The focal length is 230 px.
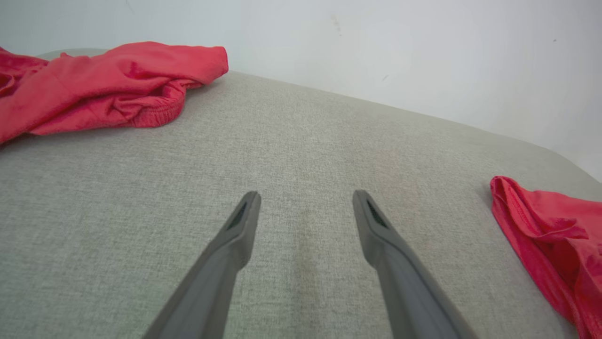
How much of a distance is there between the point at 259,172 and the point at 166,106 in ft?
0.32

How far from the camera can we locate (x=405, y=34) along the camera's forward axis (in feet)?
1.73

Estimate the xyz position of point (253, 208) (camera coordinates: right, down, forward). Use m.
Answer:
(-0.018, 0.018, 0.090)

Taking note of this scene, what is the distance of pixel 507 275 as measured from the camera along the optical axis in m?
0.17

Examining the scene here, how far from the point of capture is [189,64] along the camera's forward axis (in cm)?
23.2

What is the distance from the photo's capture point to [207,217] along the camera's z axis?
14.6 cm

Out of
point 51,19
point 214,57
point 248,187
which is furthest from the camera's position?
point 51,19

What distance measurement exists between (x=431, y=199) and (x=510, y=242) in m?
0.07

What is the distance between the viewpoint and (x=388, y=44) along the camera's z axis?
0.54 m

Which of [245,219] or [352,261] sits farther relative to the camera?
[352,261]

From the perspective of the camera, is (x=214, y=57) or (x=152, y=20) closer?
(x=214, y=57)

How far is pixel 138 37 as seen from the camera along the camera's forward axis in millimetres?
501

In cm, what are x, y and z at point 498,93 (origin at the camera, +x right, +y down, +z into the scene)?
(55.5, -19.0, 63.5)

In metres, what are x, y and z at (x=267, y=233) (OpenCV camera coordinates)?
(-0.022, 0.046, 0.148)

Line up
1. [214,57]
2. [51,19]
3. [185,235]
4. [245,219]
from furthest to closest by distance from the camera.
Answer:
[51,19] → [214,57] → [185,235] → [245,219]

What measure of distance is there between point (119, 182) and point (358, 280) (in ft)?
0.55

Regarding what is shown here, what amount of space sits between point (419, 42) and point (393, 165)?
0.46 m

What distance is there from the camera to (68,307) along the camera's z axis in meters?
0.10

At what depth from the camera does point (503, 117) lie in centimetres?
69.0

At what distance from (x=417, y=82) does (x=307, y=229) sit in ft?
1.95

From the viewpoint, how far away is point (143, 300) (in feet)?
0.36

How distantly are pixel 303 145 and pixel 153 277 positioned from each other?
0.502 ft

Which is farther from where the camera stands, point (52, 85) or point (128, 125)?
point (128, 125)
